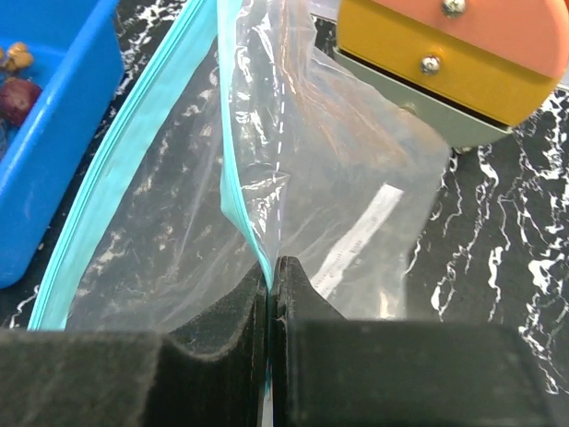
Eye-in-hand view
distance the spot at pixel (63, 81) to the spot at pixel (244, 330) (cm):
41.2
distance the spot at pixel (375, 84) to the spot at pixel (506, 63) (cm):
14.2
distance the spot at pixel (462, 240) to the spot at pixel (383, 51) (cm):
23.5
